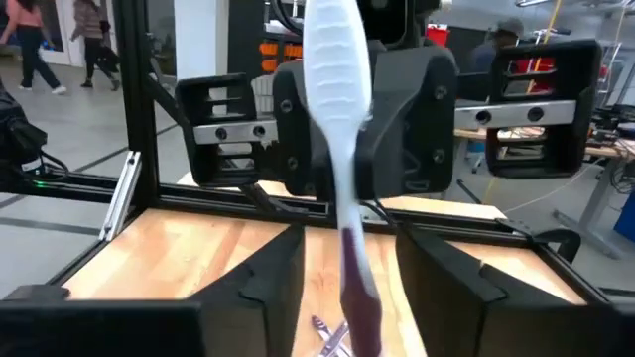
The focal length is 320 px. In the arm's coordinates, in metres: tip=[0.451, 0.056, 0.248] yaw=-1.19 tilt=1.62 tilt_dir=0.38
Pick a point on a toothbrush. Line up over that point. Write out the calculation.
Toothbrush: pixel (335, 64)
Spot straight below the gripper: (350, 233)
Offset right in the image ≈ -0.010 m
Offset up in the image ≈ 0.006 m
Image right, in the arm's axes = (cos(yaw), sin(yaw)) = (cos(-1.19), sin(-1.19)) = (0.372, -0.928)
Image up, in the arm's axes = (-sin(yaw), cos(yaw)) = (0.928, 0.372)
Move = offset right × image right + offset up × image up = -0.010 × (0.372, -0.928) + 0.006 × (0.928, 0.372) = (0.002, 0.012) m
Target = tip + move = (0.451, 0.056) + (0.002, 0.012) = (0.453, 0.068) m
Distance to move = √(0.002² + 0.012²) = 0.012 m
Lined up before moving (within 0.02 m)? 0.012 < 0.02, so yes
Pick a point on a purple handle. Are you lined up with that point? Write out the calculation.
Purple handle: pixel (360, 303)
Spot straight below the gripper: (350, 233)
Offset right in the image ≈ 0.003 m
Offset up in the image ≈ -0.022 m
Image right, in the arm's axes = (cos(yaw), sin(yaw)) = (cos(-1.19), sin(-1.19)) = (0.372, -0.928)
Image up, in the arm's axes = (-sin(yaw), cos(yaw)) = (0.928, 0.372)
Move = offset right × image right + offset up × image up = 0.003 × (0.372, -0.928) + (-0.022) × (0.928, 0.372) = (-0.019, -0.011) m
Target = tip + move = (0.451, 0.056) + (-0.019, -0.011) = (0.432, 0.045) m
Distance to move = √((-0.019)² + (-0.011)²) = 0.022 m
Lined up (within 0.02 m)? 0.022 ≥ 0.02, so no
